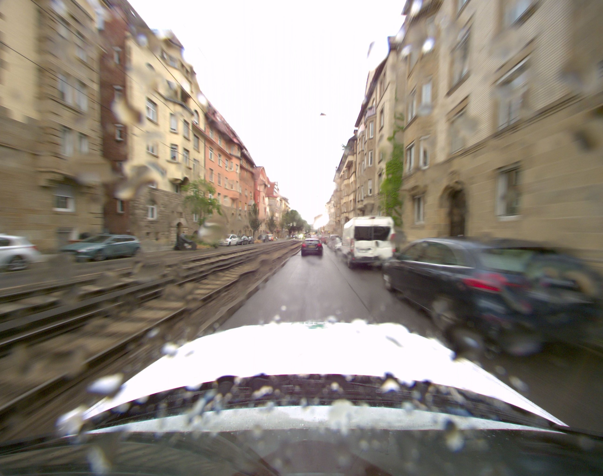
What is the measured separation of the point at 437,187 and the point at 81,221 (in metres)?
23.3

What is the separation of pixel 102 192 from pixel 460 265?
23.0m

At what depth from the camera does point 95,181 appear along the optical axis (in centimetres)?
1581

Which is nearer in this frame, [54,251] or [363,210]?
[54,251]

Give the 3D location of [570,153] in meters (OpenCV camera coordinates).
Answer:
(6.93, -2.15, 5.90)

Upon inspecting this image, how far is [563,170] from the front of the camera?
19.8ft

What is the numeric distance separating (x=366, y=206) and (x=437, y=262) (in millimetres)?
23087

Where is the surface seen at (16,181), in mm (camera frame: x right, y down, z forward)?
(-15792, -2990, 12308)

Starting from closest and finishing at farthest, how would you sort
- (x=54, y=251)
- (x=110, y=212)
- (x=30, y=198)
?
(x=30, y=198) → (x=54, y=251) → (x=110, y=212)

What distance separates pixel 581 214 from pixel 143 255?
2146cm

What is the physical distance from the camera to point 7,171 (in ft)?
39.3

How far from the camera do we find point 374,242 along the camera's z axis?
1032cm

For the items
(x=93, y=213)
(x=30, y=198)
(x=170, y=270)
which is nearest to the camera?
(x=170, y=270)

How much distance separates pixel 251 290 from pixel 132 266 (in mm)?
6931

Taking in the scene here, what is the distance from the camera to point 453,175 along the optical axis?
35.1 feet

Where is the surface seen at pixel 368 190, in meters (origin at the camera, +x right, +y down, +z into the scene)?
(7.28, -5.20, 26.00)

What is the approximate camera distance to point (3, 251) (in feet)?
27.8

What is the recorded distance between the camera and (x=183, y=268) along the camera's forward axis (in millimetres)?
11229

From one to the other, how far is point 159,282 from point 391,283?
22.0 feet

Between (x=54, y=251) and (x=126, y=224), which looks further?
(x=126, y=224)

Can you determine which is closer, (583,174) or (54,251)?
(583,174)

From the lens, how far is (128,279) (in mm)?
8027

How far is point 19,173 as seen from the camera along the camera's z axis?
12.4 m
